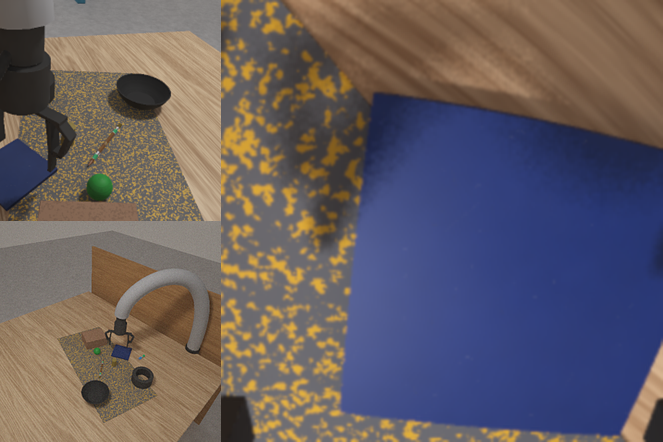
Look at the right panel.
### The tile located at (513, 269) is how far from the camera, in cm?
14.9 cm

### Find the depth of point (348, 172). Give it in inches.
5.7 in

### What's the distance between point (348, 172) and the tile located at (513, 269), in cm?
5.6 cm

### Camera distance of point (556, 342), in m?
0.158 m

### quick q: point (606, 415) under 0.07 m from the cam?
no

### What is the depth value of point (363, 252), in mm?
145 mm

